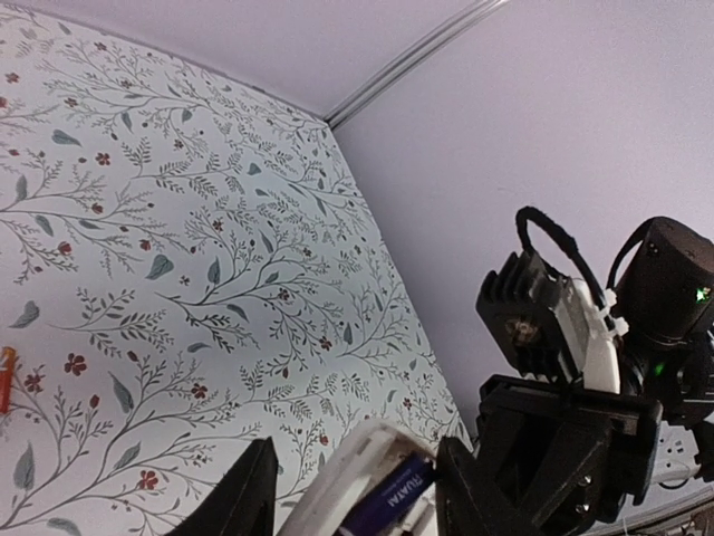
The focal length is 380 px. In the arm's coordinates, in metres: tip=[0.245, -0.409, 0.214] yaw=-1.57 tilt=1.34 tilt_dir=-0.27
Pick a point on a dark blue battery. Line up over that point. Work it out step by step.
Dark blue battery: pixel (397, 491)
Going straight down, the gripper lands at: (354, 459)
Offset right in the picture ≈ 0.006 m
Offset up in the picture ≈ -0.010 m
Picture right, in the arm's axes = (cos(yaw), sin(yaw)) = (cos(-1.57), sin(-1.57)) = (0.001, -1.000)
Picture up, in the arm's axes = (-sin(yaw), cos(yaw)) = (1.000, 0.001)
Move = offset right * picture right + offset up * picture up = 0.006 * (0.001, -1.000) + (-0.010) * (1.000, 0.001) = (-0.010, -0.006) m
Target = tip + move = (0.245, -0.409) + (-0.010, -0.006) = (0.235, -0.415) m
Distance to move = sqrt((-0.010)^2 + (-0.006)^2) = 0.012 m
Lined up before the move (within 0.02 m)? 0.012 < 0.02, so yes
